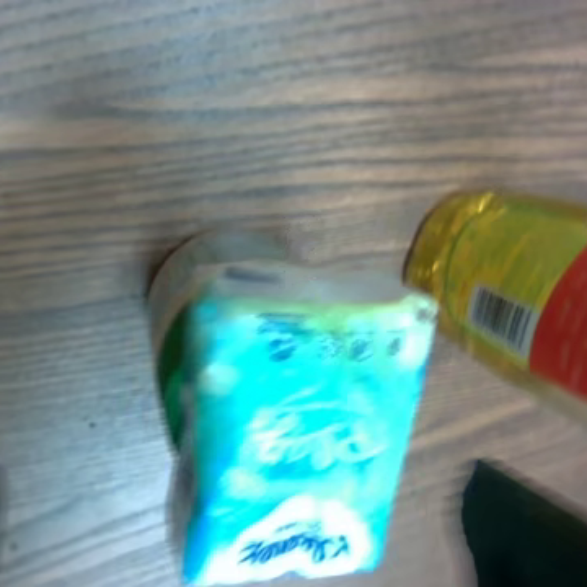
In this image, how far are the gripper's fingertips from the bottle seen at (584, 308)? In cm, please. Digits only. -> 12.1
